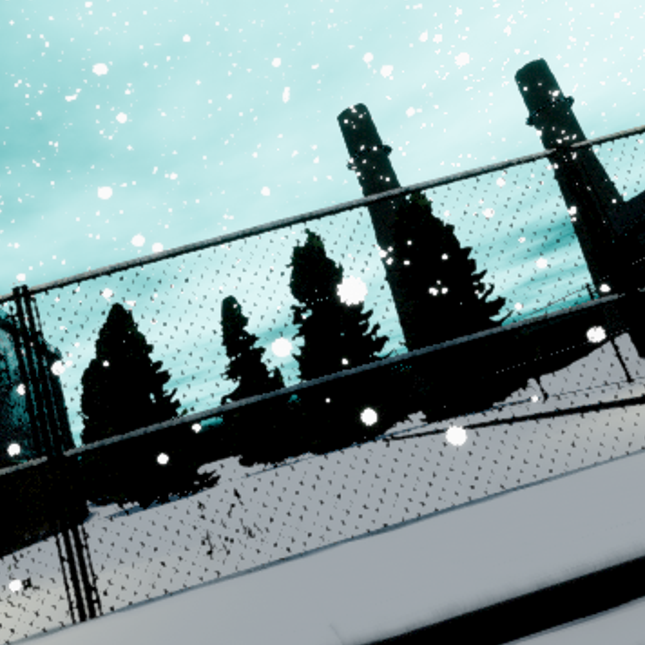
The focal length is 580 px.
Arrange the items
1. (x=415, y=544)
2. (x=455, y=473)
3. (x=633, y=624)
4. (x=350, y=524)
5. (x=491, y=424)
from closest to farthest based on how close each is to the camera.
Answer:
(x=633, y=624)
(x=415, y=544)
(x=350, y=524)
(x=455, y=473)
(x=491, y=424)

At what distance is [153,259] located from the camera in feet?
17.7

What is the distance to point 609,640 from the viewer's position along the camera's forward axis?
8.44ft

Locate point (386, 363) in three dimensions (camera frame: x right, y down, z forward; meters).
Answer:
(0.54, 0.38, 5.51)

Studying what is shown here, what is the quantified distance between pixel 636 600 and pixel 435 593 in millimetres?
866

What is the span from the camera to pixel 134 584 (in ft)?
19.0

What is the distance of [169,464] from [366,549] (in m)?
38.6

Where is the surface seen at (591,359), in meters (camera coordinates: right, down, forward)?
(33.74, 4.88, 82.28)

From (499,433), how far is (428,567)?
36.9ft

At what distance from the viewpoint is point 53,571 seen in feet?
35.7

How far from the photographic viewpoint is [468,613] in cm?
279

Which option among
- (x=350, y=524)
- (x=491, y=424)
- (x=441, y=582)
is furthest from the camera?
(x=491, y=424)

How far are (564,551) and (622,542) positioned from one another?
255 millimetres

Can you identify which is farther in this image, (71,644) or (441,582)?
(71,644)

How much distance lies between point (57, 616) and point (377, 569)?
3.29 meters

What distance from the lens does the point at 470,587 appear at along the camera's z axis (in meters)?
2.94

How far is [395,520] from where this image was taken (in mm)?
5449

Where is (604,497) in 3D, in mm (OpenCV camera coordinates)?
(1826, 1174, 4270)

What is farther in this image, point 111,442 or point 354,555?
point 111,442

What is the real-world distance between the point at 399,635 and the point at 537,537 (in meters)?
1.31

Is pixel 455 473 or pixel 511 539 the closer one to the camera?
pixel 511 539

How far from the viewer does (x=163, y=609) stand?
14.1 feet

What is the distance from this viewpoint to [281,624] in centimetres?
320
